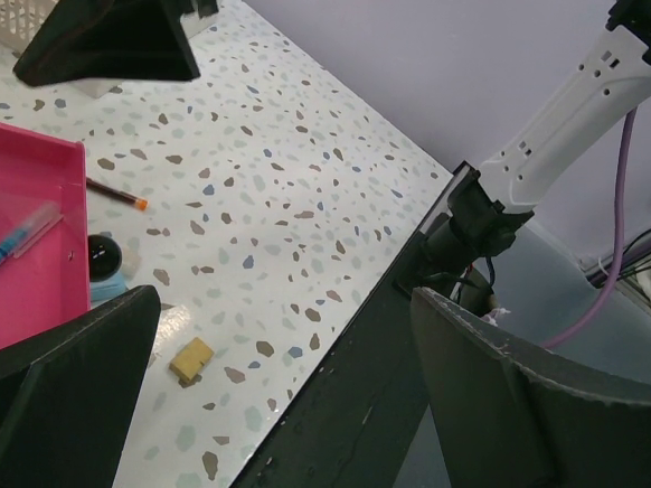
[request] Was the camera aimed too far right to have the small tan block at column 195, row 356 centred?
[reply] yes
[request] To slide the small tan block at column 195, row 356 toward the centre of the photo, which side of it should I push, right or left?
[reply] left
